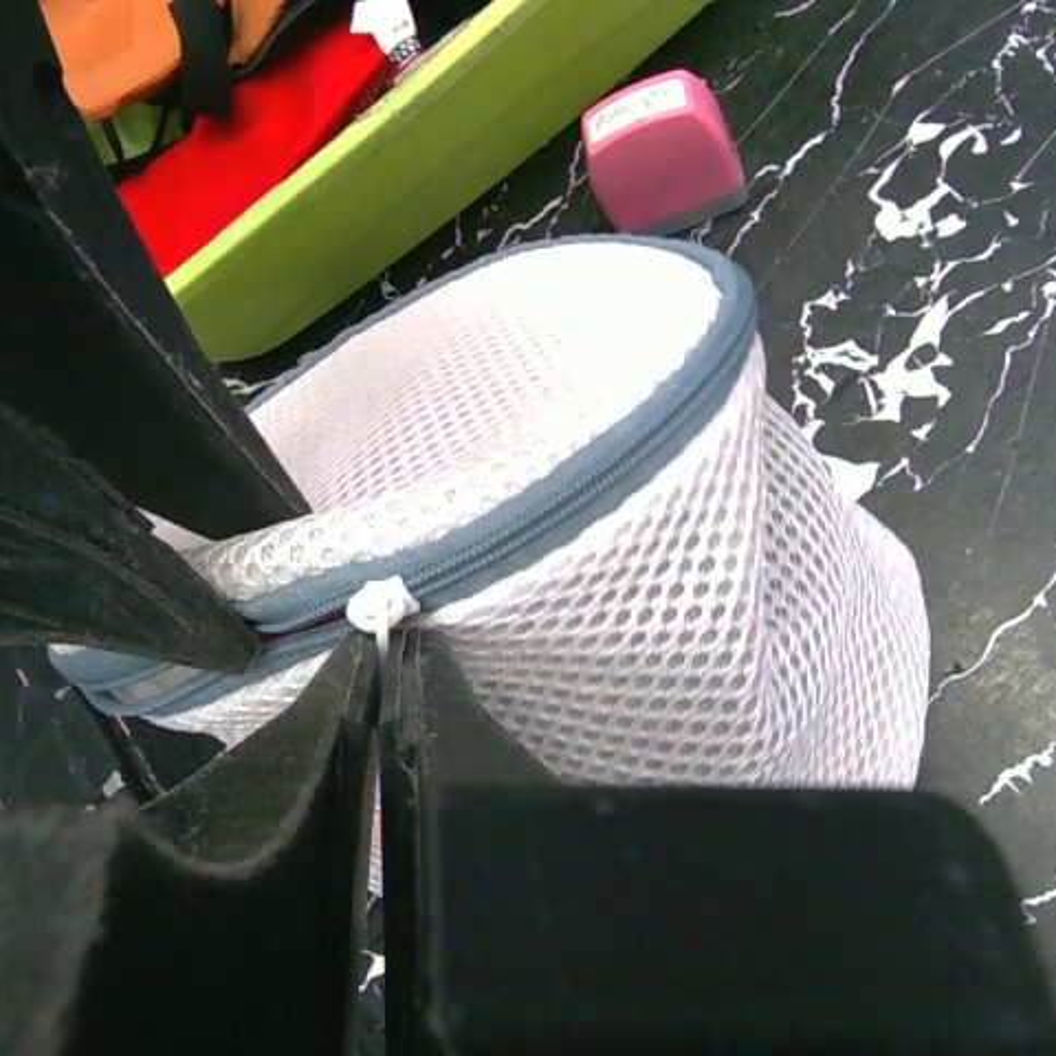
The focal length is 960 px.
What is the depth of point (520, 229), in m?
0.35
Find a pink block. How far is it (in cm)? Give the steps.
Pixel: (667, 181)
Endpoints: (592, 183), (726, 129)
Apparent size = sqrt((726 - 592)^2 + (183 - 129)^2) = 144 px
Physical size: about 4.1 cm
Depth = focal length * physical size / apparent size = 960 * 4.1 / 144 = 27.3 cm
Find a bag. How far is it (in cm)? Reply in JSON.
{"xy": [564, 482], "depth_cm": 14.0}
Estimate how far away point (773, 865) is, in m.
0.03
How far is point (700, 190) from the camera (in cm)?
29.9
